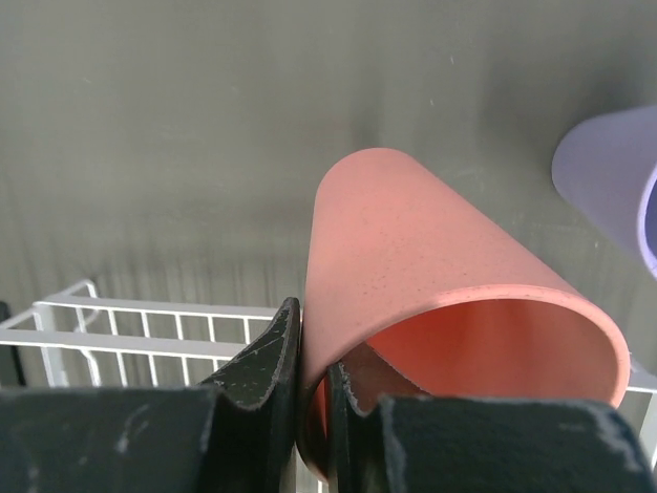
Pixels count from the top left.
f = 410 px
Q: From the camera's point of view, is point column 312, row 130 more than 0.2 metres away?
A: Yes.
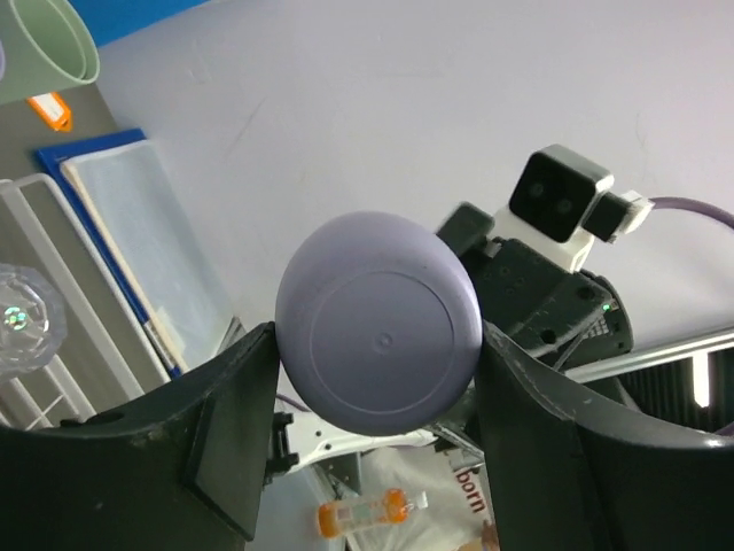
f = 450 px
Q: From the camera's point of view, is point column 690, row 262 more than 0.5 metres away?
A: Yes.
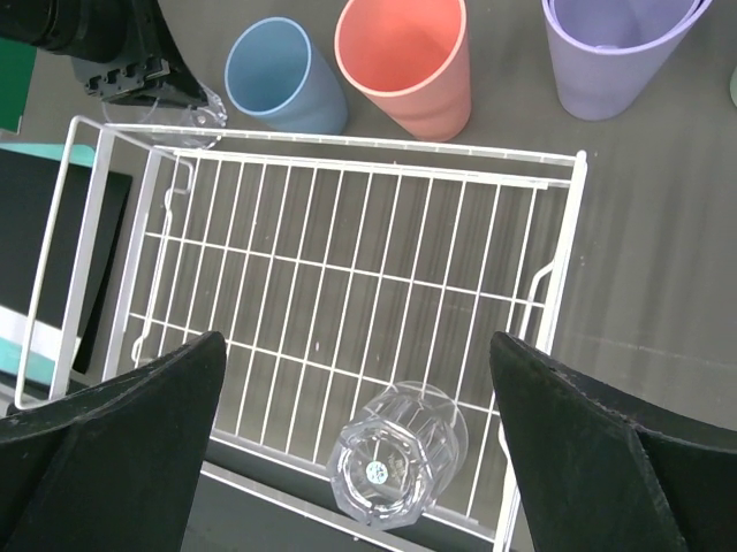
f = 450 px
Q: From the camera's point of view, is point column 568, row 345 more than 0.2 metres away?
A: Yes.
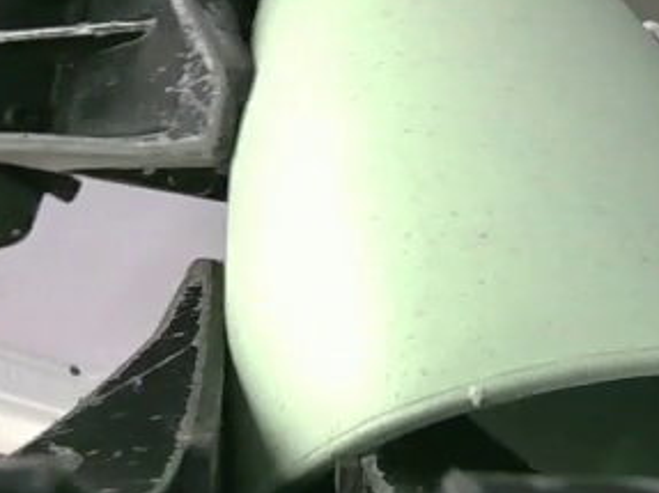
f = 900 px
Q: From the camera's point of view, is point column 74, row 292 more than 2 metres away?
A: No.
